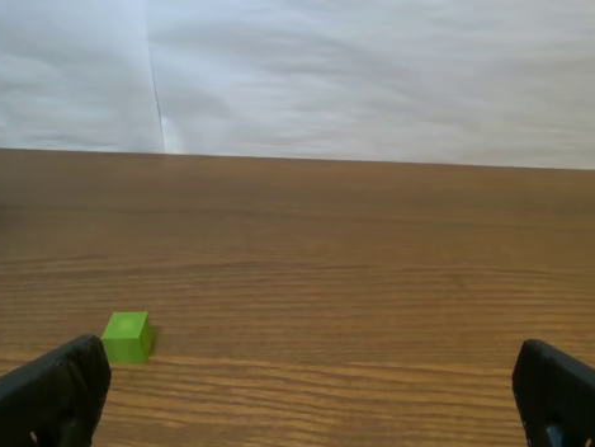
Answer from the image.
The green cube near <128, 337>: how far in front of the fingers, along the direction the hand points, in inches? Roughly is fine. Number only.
6

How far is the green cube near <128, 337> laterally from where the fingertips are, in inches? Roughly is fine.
left 5

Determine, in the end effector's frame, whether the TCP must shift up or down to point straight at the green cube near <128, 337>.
down

